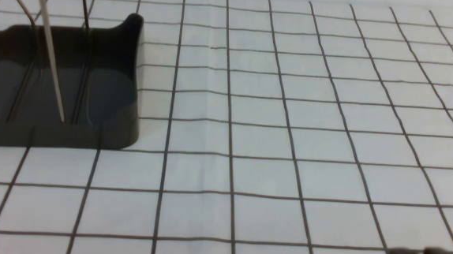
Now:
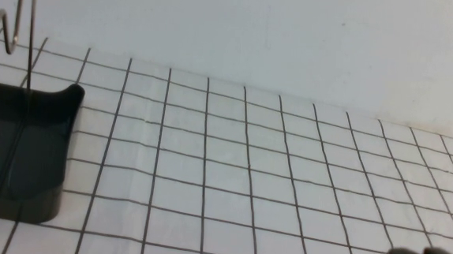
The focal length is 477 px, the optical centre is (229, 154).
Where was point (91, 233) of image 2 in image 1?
[175, 152]
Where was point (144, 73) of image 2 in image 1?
[200, 4]
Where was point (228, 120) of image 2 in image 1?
[298, 35]
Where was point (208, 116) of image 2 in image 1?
[276, 34]
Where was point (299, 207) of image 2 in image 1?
[395, 107]
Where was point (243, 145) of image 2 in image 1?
[319, 56]
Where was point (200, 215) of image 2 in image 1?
[286, 126]
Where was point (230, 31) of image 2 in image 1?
out of view
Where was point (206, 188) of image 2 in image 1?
[287, 100]
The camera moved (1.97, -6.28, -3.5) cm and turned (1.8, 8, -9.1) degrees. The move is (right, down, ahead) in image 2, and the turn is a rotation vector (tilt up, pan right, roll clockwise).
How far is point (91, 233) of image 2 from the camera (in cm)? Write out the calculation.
Match in image 1: (175, 152)
Lens distortion: small
Without the rotation = (175, 152) rotated by (-1.8, -8, 9.1) degrees = (106, 153)
Parallax in y = 153 - 233 = -80 px
Pixels from centre = 153 - 154 = -1 px
Depth = (focal length × move down - pixels from centre × move ahead) / parallax = (477 × (-6.28) - (-1) × (-3.5)) / (-80) = (-2995.56 - 3.5) / (-80) = -2999.06 / (-80) = 37.5 cm
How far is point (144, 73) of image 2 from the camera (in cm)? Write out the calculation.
Match in image 1: (200, 4)
Lens distortion: small
Without the rotation = (200, 4) rotated by (-1.8, -8, 9.1) degrees = (156, 10)
Parallax in y = 10 - 73 = -63 px
Pixels from centre = 10 - 154 = -144 px
Depth = (focal length × move down - pixels from centre × move ahead) / parallax = (477 × (-6.28) - (-144) × (-3.5)) / (-63) = (-2995.56 - 504) / (-63) = -3499.56 / (-63) = 55.5 cm
